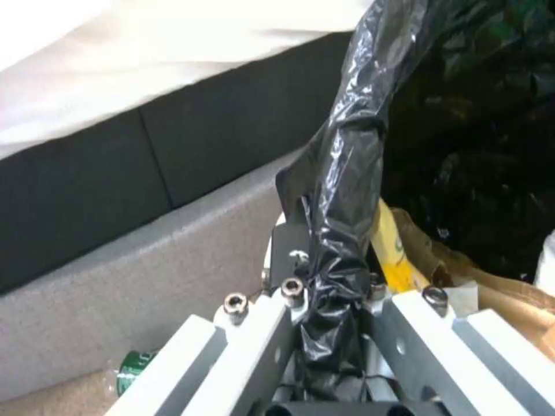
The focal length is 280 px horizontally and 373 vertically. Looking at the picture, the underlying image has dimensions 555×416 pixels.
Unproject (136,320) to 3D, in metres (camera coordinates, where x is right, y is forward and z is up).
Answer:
(-0.225, 0.462, -0.134)

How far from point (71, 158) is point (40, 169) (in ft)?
0.107

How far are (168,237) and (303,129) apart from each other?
9.65 inches

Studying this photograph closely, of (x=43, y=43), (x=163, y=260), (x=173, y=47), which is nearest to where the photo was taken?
(x=43, y=43)

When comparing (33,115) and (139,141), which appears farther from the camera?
(139,141)

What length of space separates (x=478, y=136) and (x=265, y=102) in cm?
28.9

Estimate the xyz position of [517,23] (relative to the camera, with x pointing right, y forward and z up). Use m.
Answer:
(0.112, 0.130, 0.065)

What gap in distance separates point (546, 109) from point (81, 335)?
0.573 metres

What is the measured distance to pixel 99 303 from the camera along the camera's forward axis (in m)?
0.424

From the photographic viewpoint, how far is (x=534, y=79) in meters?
0.149

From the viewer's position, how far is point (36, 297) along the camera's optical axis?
0.391m

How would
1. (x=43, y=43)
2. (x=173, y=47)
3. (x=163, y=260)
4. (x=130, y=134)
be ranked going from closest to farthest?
(x=43, y=43)
(x=173, y=47)
(x=130, y=134)
(x=163, y=260)

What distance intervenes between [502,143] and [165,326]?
19.35 inches

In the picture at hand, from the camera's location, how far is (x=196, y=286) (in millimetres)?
474

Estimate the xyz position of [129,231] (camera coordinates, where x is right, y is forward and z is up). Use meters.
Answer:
(-0.212, 0.415, -0.024)

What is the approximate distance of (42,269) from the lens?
0.384 m

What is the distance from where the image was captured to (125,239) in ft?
1.354

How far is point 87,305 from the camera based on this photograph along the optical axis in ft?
1.383

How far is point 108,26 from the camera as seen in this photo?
0.267 metres

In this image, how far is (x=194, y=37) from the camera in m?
0.315

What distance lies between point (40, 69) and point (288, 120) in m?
0.303

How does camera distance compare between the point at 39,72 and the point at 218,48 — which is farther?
the point at 218,48
